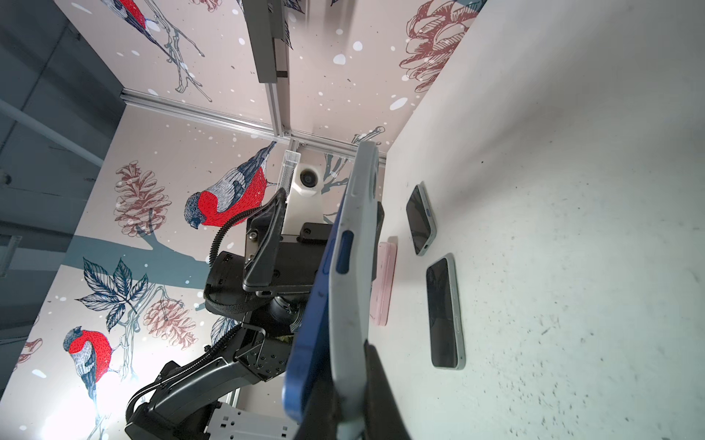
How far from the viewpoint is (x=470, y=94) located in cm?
43.3

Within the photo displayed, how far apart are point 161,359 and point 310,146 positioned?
0.794 meters

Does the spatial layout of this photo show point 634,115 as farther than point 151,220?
No

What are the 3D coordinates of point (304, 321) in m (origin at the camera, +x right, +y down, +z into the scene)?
(-0.017, 0.036, 0.092)

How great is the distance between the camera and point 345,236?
112 millimetres

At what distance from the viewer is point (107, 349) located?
0.711 m

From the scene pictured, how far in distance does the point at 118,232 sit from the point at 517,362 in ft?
3.459

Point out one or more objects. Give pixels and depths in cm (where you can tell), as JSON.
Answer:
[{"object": "grey phone case", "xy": [353, 305], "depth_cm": 9.0}, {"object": "pink case", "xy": [383, 281]}]

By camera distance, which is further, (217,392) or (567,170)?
(217,392)

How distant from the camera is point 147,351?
0.728 metres

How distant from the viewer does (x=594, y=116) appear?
0.223 m

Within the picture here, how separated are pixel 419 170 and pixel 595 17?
0.375 metres

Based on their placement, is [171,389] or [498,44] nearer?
[171,389]

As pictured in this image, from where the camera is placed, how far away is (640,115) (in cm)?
19.1

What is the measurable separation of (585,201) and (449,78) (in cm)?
40.3

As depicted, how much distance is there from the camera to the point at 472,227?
0.363 meters

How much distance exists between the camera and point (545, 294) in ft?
0.784

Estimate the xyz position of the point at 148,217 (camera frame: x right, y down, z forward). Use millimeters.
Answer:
(-660, 2, 807)
